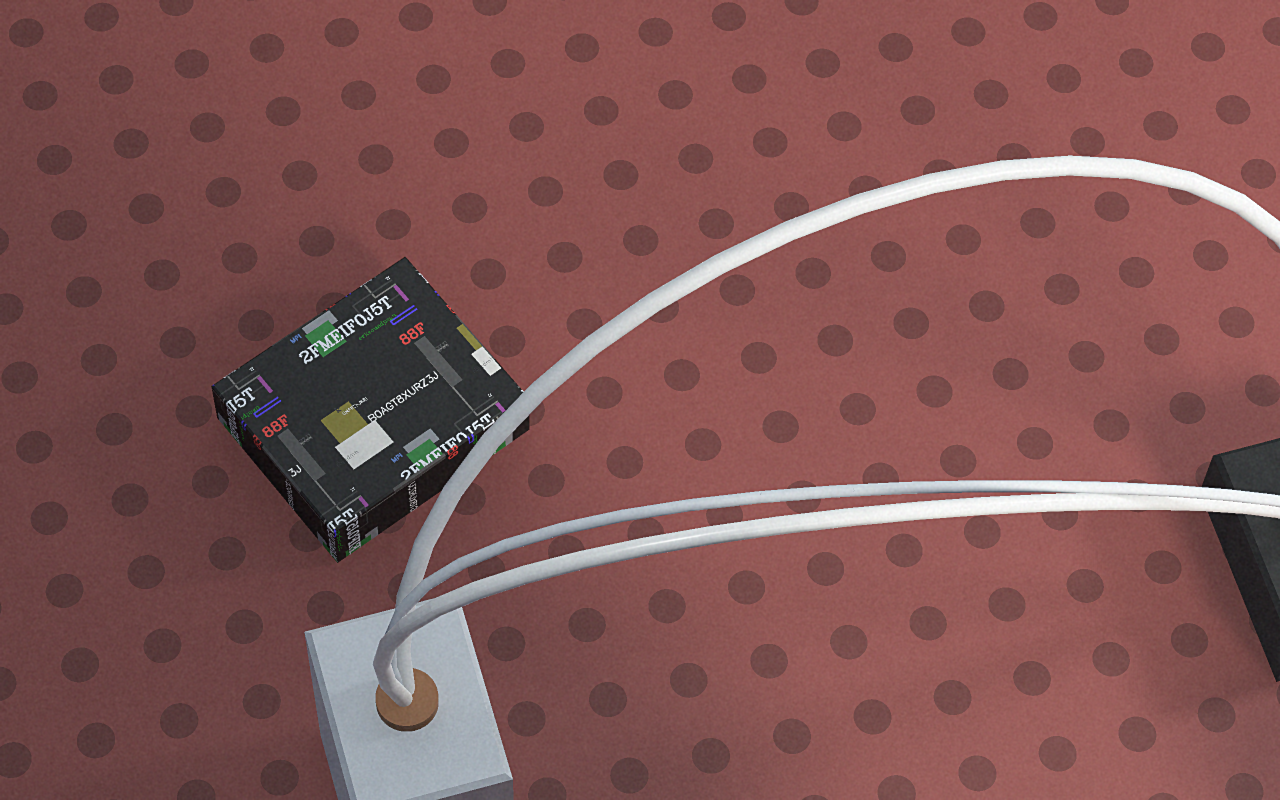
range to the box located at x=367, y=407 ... 129 cm
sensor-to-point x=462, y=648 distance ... 118 cm
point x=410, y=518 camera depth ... 130 cm
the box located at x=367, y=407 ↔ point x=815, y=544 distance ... 17 cm
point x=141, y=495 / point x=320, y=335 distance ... 9 cm
